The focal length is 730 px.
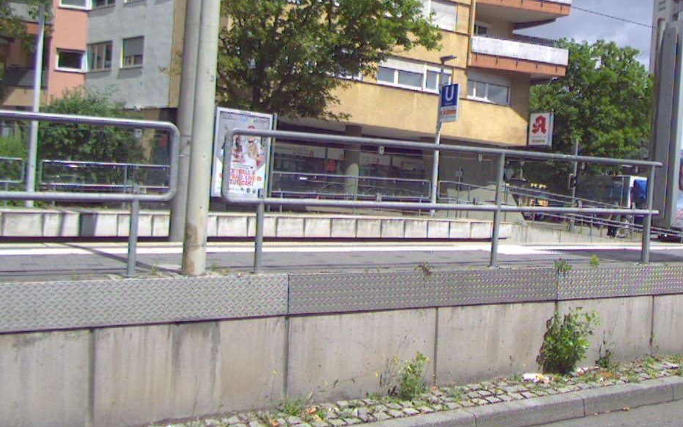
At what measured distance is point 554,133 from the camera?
4012cm

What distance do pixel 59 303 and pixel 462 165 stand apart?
103 feet

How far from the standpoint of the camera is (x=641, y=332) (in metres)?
6.47

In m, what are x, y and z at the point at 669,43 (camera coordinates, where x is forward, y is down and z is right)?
(6.63, -1.51, 3.05)

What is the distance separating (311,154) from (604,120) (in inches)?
676

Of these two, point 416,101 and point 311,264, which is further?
point 416,101

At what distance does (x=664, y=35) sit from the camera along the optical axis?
6653mm

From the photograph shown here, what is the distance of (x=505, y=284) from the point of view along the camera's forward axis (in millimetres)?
5551

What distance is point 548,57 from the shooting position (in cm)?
3330

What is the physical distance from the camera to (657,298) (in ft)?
21.4

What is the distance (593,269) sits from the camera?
19.9ft

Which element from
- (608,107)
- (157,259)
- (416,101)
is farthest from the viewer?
(608,107)

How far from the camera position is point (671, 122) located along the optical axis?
6623 mm

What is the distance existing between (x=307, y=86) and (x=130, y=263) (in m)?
19.7

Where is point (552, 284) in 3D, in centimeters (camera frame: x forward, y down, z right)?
(585, 55, 172)

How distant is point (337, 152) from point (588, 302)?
93.4 ft

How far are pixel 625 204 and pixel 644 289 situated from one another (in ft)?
2.45

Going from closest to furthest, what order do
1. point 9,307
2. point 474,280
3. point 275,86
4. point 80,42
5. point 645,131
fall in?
point 9,307, point 474,280, point 645,131, point 275,86, point 80,42

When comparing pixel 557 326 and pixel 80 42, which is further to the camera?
pixel 80 42

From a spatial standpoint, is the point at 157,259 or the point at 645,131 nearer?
the point at 157,259

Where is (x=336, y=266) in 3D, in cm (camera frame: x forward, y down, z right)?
(516, 36, -3)

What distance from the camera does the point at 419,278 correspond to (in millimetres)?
5263

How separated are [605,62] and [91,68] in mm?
28400
